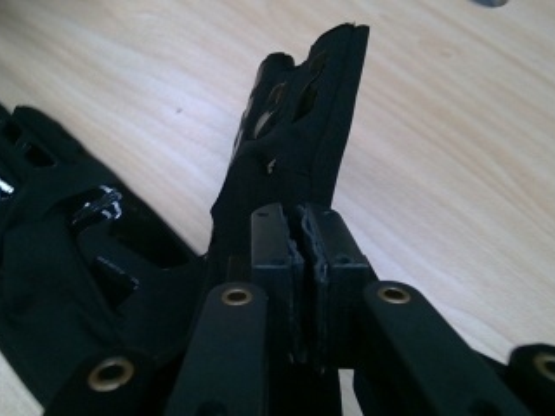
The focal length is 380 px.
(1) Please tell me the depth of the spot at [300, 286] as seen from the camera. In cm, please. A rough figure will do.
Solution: 8 centimeters.
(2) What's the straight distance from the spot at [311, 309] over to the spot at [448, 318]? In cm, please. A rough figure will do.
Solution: 17 centimeters.
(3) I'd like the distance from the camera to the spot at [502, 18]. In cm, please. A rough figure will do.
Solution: 33 centimeters.
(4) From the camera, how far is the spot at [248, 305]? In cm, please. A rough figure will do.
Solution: 7 centimeters.
